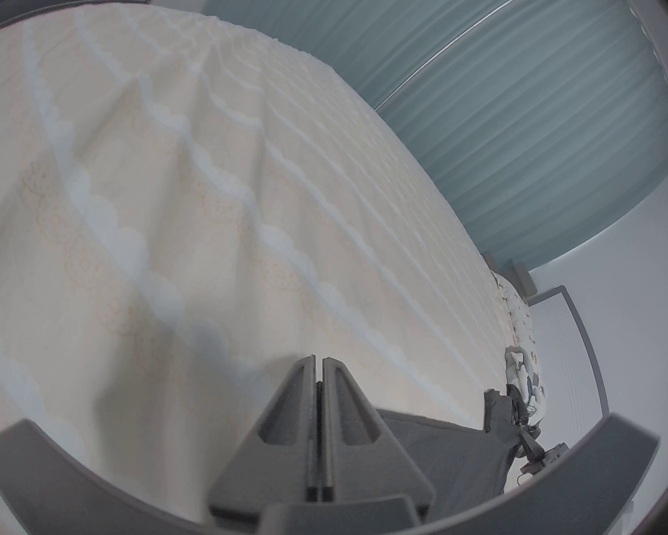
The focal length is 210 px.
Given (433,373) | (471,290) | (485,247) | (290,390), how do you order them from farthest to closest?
(485,247)
(471,290)
(433,373)
(290,390)

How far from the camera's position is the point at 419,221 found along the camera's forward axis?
0.404 metres

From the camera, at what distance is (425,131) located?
105.5 cm

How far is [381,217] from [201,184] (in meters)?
0.219

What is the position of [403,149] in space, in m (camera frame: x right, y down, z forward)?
(0.297, -0.487, 0.785)

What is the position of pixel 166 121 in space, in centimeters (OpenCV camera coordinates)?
(-11.4, -10.0, 9.9)

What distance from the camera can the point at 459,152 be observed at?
1.071m

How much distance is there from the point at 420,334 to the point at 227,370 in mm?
203

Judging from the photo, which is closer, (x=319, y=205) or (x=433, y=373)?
(x=319, y=205)

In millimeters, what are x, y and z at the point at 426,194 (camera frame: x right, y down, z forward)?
(293, -224, 614)

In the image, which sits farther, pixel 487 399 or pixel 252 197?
pixel 487 399

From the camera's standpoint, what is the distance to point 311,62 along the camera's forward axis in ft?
1.748

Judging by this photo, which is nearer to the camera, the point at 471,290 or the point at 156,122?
the point at 156,122

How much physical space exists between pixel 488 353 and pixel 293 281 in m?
0.540

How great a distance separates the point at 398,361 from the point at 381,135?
0.642 meters

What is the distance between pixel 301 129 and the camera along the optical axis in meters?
0.230

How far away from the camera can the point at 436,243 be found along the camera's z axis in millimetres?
434

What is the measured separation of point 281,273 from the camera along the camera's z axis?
0.129 metres

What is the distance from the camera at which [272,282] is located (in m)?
0.122

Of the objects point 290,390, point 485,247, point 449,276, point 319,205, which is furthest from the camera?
point 485,247

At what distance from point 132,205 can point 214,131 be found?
0.094m

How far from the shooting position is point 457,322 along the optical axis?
332mm

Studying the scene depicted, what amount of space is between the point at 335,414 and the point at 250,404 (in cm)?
5.0
